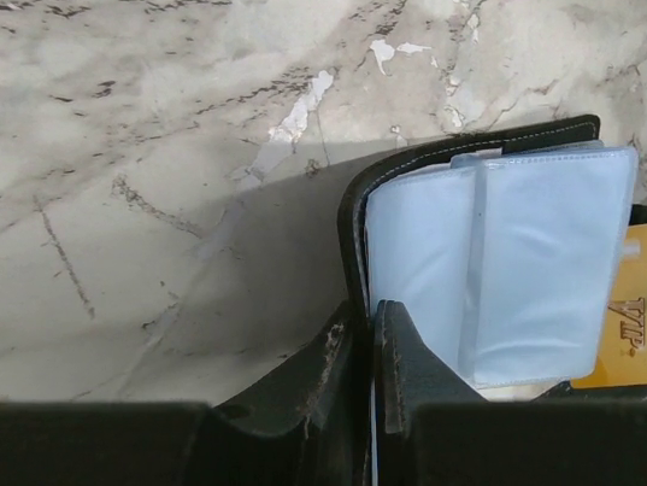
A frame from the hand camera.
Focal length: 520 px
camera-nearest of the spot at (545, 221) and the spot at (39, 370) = spot at (39, 370)
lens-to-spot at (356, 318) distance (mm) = 133
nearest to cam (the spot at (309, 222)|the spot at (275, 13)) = spot at (275, 13)
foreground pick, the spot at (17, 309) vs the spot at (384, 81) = spot at (17, 309)
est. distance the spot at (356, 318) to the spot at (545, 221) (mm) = 79
